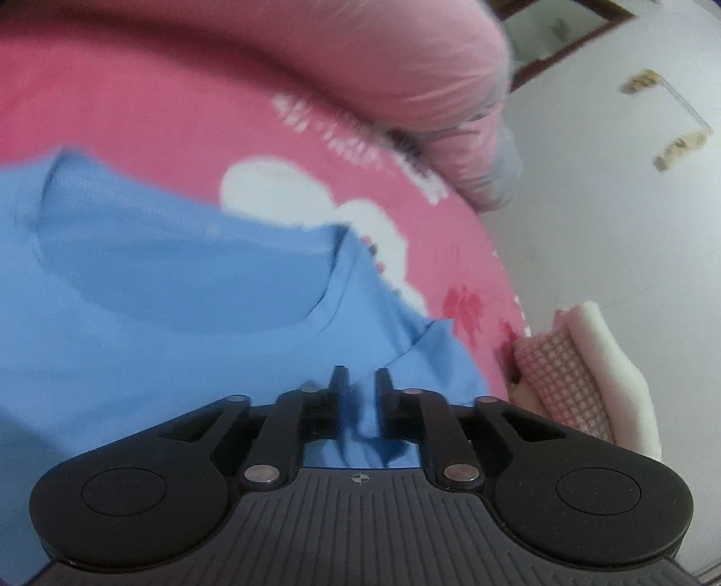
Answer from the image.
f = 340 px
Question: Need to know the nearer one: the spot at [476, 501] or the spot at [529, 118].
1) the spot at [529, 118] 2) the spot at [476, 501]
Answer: 2

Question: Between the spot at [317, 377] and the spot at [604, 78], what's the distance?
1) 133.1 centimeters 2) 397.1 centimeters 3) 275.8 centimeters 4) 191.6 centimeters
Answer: 4

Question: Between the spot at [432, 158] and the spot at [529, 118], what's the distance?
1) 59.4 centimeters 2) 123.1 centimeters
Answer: 2

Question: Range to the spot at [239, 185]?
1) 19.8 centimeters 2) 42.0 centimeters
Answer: 1

